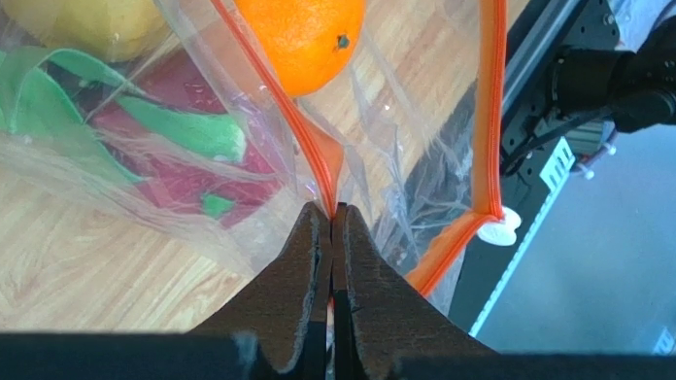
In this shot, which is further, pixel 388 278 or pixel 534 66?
pixel 534 66

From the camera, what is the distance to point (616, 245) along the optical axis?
2.303 ft

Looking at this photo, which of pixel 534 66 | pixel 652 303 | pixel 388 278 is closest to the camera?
pixel 388 278

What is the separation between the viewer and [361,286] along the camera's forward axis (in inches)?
3.78

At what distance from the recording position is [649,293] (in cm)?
77.4

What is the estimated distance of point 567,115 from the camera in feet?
1.853

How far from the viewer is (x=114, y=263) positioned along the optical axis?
353 millimetres

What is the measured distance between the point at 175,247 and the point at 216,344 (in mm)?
353

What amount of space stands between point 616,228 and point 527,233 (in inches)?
6.69

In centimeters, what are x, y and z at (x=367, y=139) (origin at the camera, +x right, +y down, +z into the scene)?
(2.1, -3.6, 44.6)

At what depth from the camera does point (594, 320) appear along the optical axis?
0.700 meters

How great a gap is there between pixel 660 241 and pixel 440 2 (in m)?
0.480

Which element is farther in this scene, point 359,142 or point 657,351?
point 657,351

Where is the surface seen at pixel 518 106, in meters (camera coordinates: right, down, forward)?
(0.157, -0.073, 0.545)

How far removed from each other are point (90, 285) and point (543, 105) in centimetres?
40.6

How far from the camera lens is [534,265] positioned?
0.606 meters

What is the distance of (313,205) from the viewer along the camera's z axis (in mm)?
143
